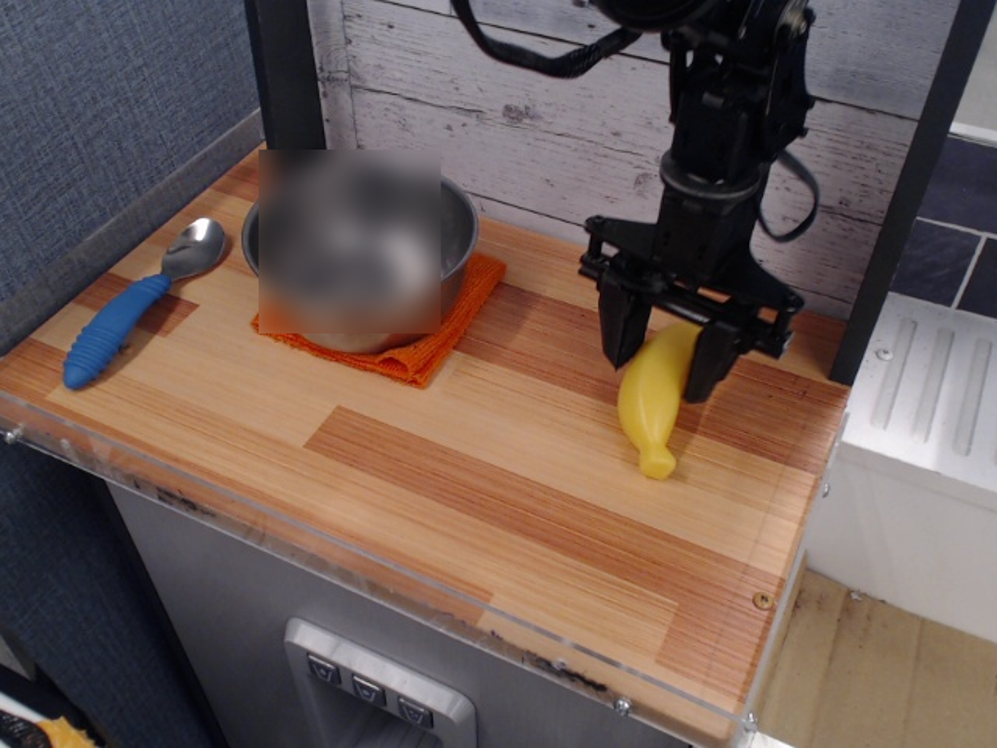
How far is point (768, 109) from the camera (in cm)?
34.2
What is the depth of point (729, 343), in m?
0.404
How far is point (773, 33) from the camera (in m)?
0.323
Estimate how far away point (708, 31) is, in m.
0.302
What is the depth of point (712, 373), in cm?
41.9
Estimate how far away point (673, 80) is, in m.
0.363
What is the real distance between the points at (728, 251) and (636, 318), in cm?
6.1
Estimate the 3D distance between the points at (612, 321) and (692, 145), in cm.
9.8
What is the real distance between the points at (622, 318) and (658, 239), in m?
0.046
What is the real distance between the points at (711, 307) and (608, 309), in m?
0.047
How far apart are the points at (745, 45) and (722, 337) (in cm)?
13.1
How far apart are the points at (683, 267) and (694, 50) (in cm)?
8.7
